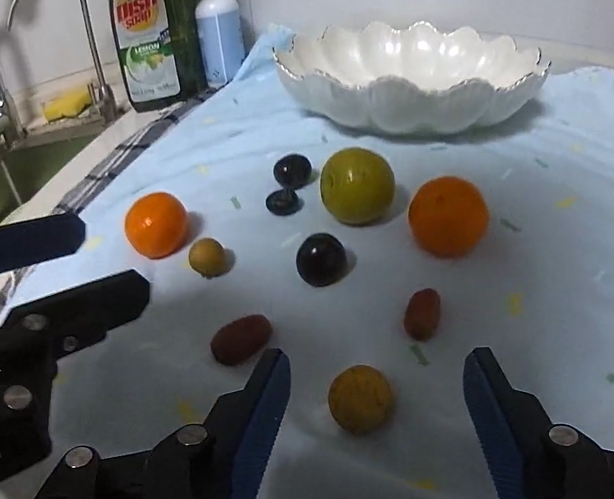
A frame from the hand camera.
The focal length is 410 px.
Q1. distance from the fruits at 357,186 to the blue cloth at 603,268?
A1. approx. 159 millimetres

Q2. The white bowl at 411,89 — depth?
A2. approx. 273 millimetres

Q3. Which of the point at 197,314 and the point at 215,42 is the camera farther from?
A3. the point at 215,42

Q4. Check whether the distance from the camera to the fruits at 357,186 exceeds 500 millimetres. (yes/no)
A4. no

